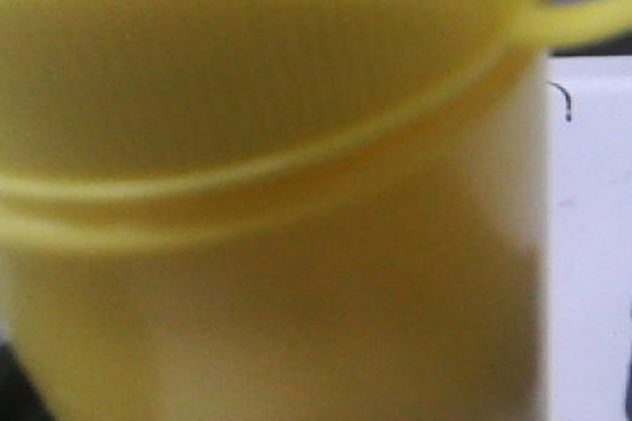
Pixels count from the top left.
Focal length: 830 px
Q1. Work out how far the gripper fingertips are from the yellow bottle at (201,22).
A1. about 0.06 m

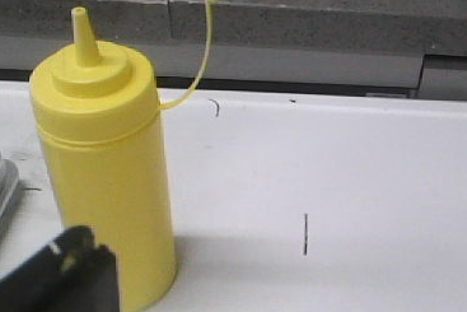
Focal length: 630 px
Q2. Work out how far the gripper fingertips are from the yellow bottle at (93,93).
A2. about 0.21 m

